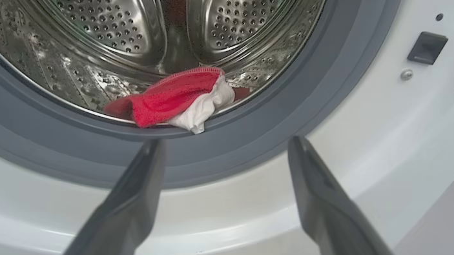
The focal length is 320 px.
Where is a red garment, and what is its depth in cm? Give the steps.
Location: (166, 99)
Opposite edges: (126, 117), (220, 74)
Span in pixels = √((220 - 126)² + (117 - 74)²) = 103 px
True span ≈ 10.3 cm
Depth = focal length × true span / span in pixels = 320 × 10.3 / 103 = 32.0 cm
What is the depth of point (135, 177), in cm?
8.9
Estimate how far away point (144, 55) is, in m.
0.564
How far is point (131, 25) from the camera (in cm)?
53.2
